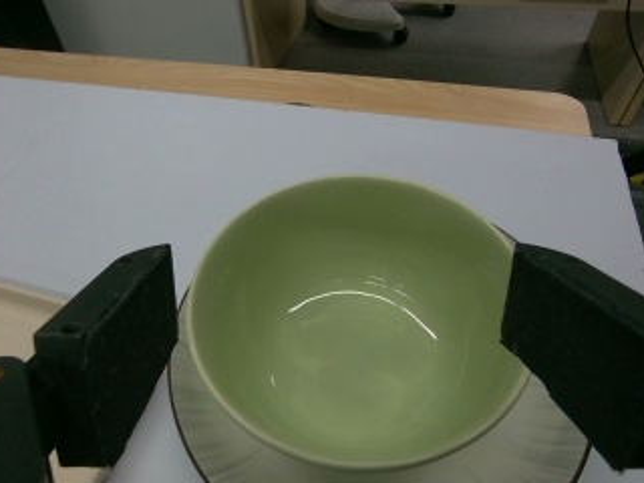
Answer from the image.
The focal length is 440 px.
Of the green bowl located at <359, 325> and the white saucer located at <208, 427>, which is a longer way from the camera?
The green bowl
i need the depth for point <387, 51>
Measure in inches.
63.9 in
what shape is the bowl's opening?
The bowl's opening is round.
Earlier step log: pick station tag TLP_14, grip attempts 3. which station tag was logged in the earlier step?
The logged station tag was TLP_14.
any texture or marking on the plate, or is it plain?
It has faint ridges running across its surface and a thin dark line around the rim.
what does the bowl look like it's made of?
glazed ceramic
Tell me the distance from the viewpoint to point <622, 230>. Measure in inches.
10.4 in
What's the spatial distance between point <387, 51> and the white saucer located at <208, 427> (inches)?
65.8 in
